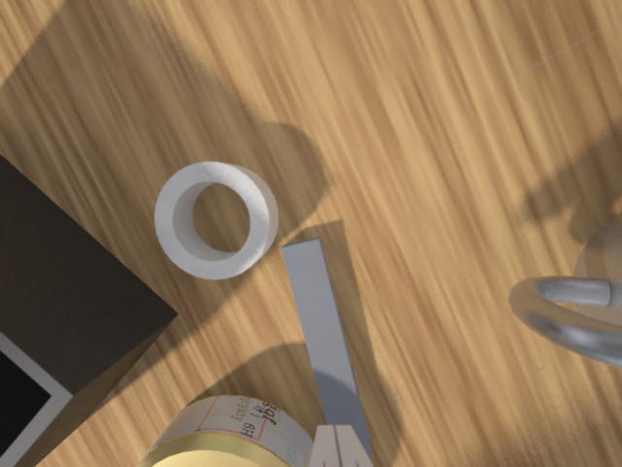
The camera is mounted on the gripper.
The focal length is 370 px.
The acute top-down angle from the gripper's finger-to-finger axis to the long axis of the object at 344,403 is 75°.
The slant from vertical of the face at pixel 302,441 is 0°.
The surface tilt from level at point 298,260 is 0°.
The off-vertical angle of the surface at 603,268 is 5°.
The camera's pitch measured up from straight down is 10°.
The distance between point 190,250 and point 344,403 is 0.09 m.
